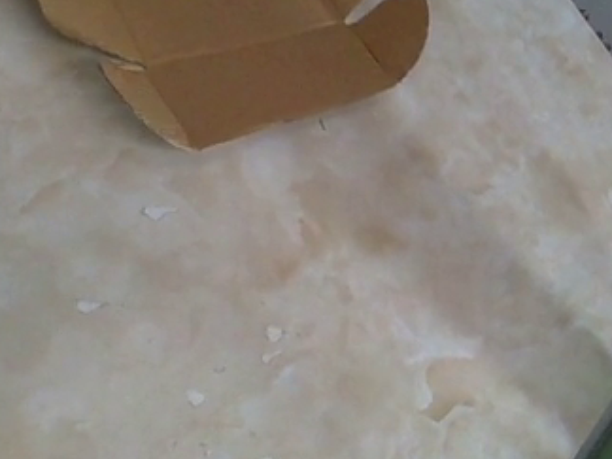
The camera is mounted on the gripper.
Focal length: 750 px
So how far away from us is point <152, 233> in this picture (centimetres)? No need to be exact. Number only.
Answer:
31
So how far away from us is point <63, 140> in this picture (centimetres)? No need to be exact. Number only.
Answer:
30
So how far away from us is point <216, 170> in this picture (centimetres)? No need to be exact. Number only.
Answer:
34
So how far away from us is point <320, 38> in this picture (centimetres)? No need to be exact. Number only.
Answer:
41
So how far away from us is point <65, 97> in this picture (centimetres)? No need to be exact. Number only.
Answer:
31
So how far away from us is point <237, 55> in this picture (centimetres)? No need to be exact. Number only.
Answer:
37
